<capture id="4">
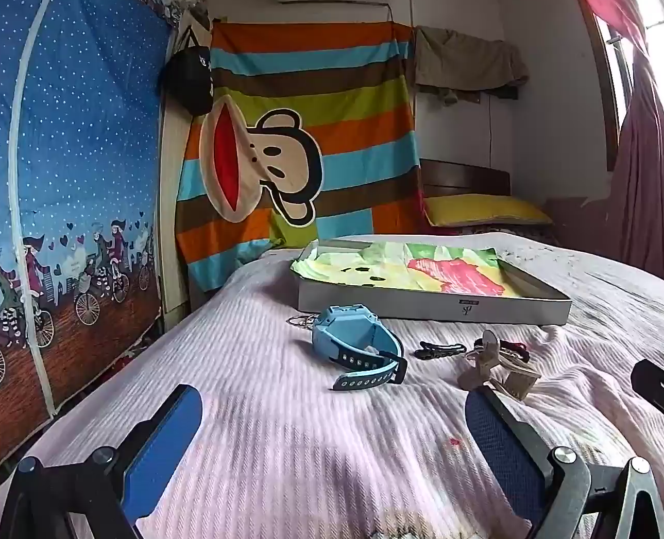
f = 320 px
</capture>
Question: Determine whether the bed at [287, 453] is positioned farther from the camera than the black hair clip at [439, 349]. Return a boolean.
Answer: false

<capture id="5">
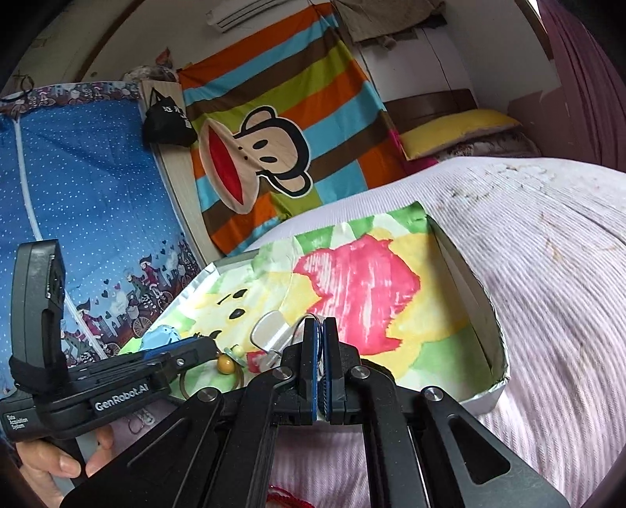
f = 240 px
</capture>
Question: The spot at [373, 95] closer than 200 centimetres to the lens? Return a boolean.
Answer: true

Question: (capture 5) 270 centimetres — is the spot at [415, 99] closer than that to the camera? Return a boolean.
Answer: true

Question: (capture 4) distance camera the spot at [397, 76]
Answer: 164 centimetres from the camera.

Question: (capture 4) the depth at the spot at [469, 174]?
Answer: Its depth is about 179 centimetres.

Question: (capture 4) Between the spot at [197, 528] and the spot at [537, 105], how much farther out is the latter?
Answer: I'd say 138 centimetres.

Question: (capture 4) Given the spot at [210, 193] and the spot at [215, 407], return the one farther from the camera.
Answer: My answer is the spot at [210, 193].

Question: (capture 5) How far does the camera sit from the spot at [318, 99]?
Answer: I'd estimate 127 centimetres.

